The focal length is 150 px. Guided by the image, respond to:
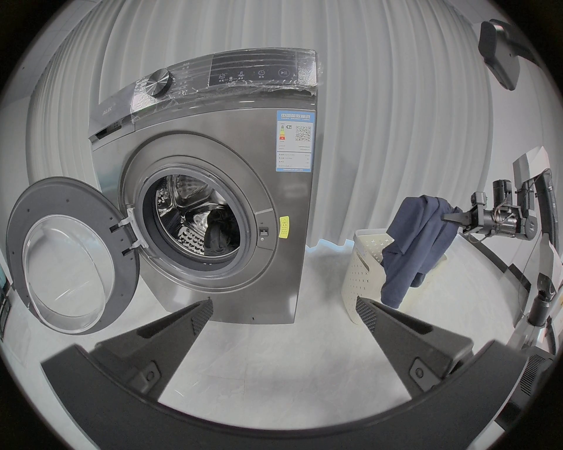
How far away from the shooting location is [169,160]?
0.264 meters

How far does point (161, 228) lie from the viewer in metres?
0.411

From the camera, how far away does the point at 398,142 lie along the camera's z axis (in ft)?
2.347

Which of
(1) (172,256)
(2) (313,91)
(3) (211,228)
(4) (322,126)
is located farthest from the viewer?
(4) (322,126)

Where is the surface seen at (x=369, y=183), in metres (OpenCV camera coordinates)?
(0.563, -0.260, 0.861)

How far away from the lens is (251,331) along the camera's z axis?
0.541m

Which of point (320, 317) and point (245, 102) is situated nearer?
point (245, 102)

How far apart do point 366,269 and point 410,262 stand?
0.580 feet

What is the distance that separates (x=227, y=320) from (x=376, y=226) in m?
1.082

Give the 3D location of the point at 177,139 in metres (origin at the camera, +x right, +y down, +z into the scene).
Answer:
(-0.206, -0.170, 0.243)

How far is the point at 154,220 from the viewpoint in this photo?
1.261ft

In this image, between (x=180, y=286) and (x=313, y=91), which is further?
(x=180, y=286)

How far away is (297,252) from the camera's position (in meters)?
0.371

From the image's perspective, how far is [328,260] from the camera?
37.06 inches

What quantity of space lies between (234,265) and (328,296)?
0.539 meters

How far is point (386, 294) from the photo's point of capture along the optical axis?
34.9 cm

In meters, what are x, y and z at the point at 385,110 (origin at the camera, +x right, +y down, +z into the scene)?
(0.595, -0.652, 0.625)

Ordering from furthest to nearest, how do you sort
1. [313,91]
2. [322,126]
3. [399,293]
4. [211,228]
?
[322,126]
[211,228]
[399,293]
[313,91]

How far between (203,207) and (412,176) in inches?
51.34

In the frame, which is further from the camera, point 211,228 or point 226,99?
point 211,228

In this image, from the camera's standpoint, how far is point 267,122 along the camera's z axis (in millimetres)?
231

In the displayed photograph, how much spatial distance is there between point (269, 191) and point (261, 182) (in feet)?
0.080

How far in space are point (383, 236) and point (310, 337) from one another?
53.2 cm
